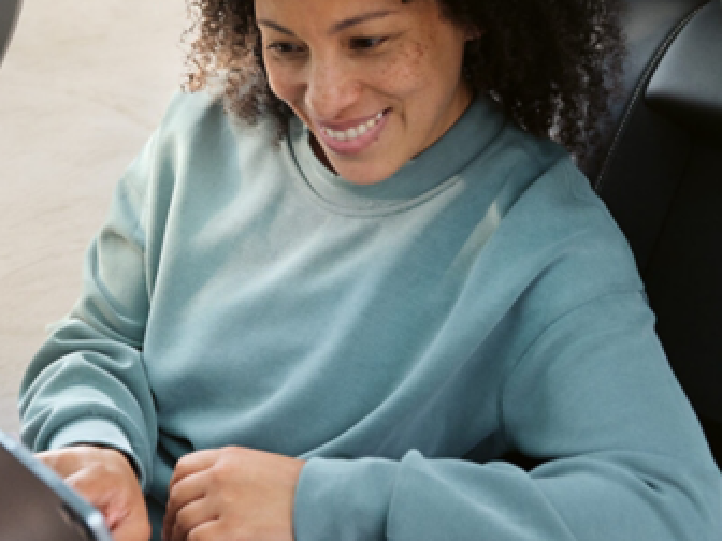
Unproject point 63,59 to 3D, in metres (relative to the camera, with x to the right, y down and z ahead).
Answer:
(-0.97, -0.69, 4.91)

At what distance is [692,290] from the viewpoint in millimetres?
1500

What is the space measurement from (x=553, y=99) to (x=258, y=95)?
280 mm

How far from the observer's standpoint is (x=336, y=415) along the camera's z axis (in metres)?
1.29

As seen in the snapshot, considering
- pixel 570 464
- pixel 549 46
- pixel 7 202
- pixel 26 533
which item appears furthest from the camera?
pixel 7 202

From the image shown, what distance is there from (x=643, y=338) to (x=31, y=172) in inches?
122

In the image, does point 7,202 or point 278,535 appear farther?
point 7,202

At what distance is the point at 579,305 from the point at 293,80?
32cm

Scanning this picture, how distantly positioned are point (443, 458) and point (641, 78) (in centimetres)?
50

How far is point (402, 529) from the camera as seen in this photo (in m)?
1.11

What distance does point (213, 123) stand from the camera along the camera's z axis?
1471 millimetres

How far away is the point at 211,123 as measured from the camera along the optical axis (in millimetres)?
1471

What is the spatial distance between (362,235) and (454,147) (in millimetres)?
112

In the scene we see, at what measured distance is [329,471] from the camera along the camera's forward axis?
3.80 feet

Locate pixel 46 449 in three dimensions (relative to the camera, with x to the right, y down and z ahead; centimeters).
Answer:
(-28, 16, 130)

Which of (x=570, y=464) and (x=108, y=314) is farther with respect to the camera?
(x=108, y=314)

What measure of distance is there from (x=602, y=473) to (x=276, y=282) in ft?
1.24

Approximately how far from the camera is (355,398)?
1.29 meters

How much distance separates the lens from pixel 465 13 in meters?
1.29

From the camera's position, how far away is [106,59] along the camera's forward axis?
194 inches

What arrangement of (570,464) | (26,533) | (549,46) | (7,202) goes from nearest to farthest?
(26,533) < (570,464) < (549,46) < (7,202)

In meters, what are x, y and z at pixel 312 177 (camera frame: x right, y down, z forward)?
(-0.04, -0.09, 1.39)
